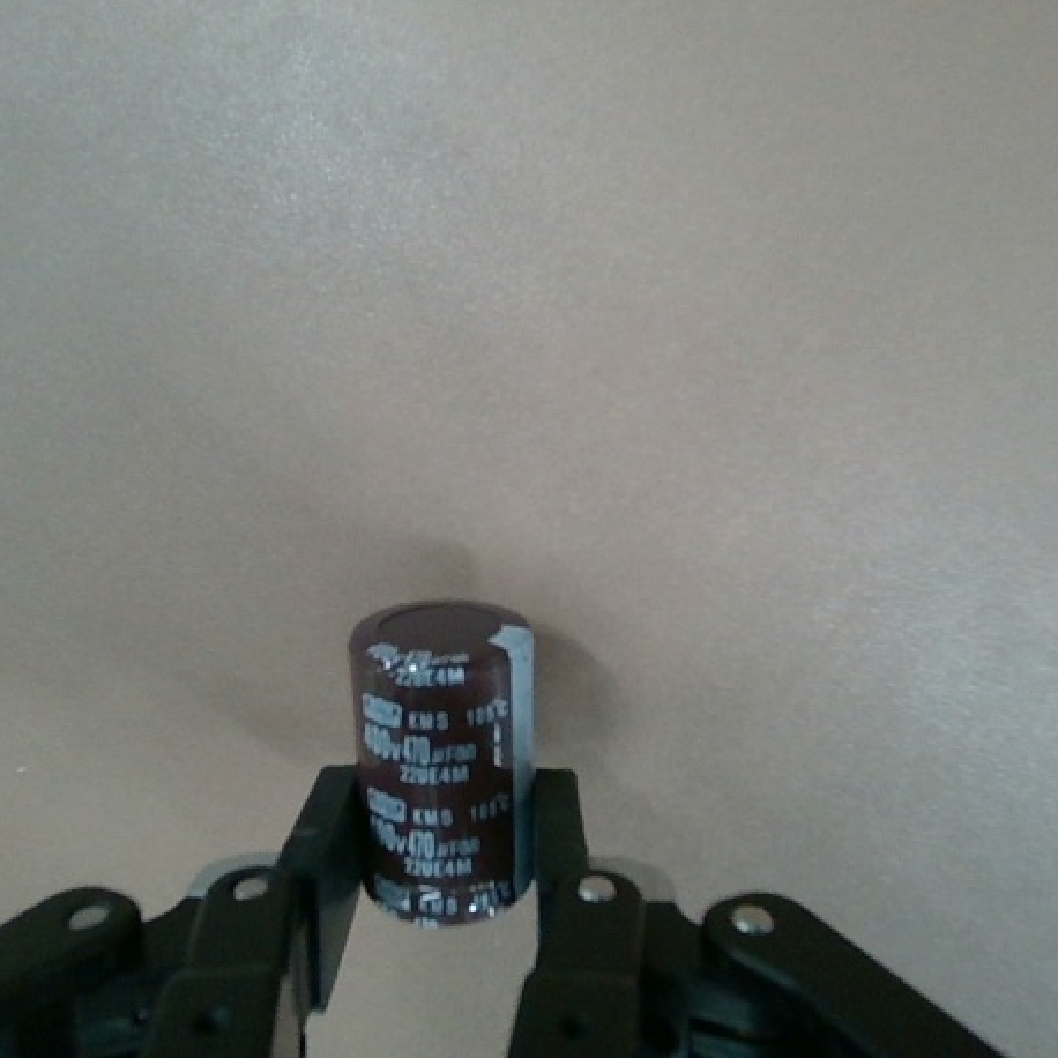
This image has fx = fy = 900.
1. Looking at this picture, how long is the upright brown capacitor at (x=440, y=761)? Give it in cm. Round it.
Probably 5 centimetres.
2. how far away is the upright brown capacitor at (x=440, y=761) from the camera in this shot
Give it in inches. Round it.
About 5 inches from the camera.
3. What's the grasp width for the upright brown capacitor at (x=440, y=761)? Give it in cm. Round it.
Best guess: 3 centimetres.
